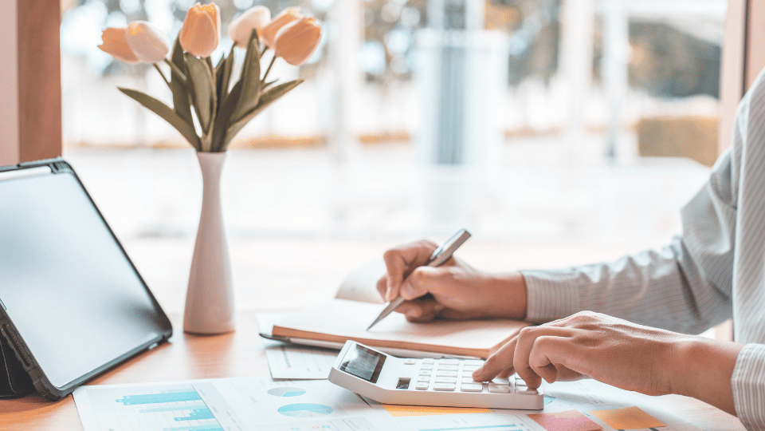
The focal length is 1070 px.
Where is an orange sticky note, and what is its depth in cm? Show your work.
Pixel: (428, 410)
Edge pixels: (382, 406), (491, 411)
Apparent size = √((491 − 382)² + (411 − 406)²) = 109 px
Physical size ≈ 7.7 cm
Distance from the camera = focal length × physical size / apparent size = 1070 × 7.7 / 109 = 75.6 cm
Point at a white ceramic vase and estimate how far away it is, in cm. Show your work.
Pixel: (210, 259)
Edge pixels: (209, 333), (212, 152)
Apparent size = √((212 − 209)² + (333 − 152)²) = 181 px
Physical size ≈ 15.9 cm
Distance from the camera = focal length × physical size / apparent size = 1070 × 15.9 / 181 = 94.0 cm
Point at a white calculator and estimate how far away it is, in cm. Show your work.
Pixel: (426, 381)
Edge pixels: (332, 367), (543, 399)
Apparent size = √((543 − 332)² + (399 − 367)²) = 213 px
Physical size ≈ 15.5 cm
Distance from the camera = focal length × physical size / apparent size = 1070 × 15.5 / 213 = 77.9 cm
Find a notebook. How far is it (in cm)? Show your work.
Pixel: (394, 326)
Edge pixels: (276, 321), (511, 338)
Apparent size = √((511 − 276)² + (338 − 321)²) = 236 px
Physical size ≈ 20.1 cm
Distance from the camera = focal length × physical size / apparent size = 1070 × 20.1 / 236 = 91.1 cm
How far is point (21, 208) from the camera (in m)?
0.818
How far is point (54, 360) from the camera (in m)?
0.776
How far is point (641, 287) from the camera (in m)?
0.984
